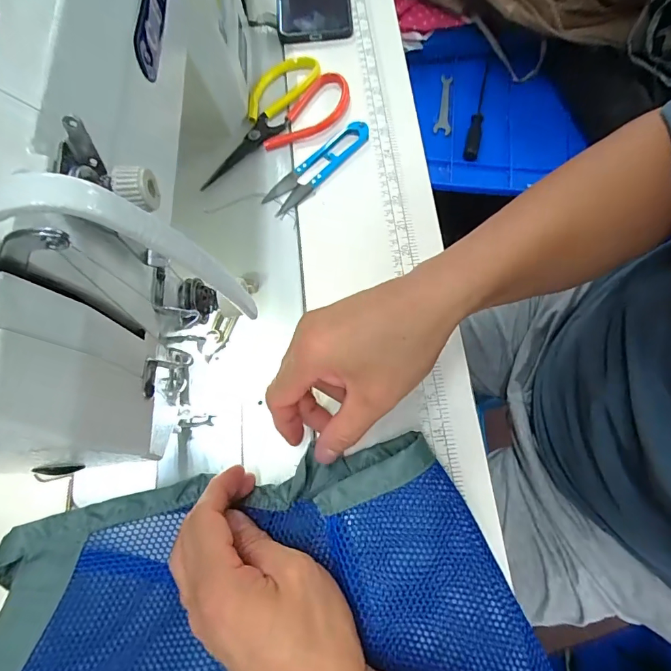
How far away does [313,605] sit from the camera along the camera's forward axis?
0.213 meters

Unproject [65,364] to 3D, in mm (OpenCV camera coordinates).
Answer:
(-83, 9, 133)

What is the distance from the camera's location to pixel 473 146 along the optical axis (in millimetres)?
713

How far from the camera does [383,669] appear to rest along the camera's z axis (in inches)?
9.13

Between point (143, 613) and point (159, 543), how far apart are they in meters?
0.042

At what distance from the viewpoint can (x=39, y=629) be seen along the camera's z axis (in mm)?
271

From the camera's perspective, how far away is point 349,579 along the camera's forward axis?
24.8 cm

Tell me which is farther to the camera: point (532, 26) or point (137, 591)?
point (532, 26)

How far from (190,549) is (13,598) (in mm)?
146

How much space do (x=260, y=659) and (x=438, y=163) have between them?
695mm

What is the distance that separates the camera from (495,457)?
0.529 m

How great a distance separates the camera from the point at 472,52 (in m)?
0.772

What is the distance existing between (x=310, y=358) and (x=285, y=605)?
12.6 centimetres

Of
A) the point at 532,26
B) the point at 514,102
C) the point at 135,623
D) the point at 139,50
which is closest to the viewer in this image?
the point at 139,50

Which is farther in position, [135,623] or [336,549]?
[135,623]

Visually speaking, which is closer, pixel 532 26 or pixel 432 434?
pixel 432 434

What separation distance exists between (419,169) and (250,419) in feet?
0.873

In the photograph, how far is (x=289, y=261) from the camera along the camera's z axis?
0.359 metres

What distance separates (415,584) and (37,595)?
0.242 m

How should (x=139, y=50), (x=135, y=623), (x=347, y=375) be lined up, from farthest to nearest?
(x=135, y=623) → (x=347, y=375) → (x=139, y=50)

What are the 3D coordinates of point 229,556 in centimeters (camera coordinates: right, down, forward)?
(-5.5, 11.7, 22.3)

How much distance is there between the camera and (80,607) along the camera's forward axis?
27.6 cm

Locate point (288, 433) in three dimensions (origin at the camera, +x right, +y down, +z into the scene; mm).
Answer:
(-32, 67, 287)
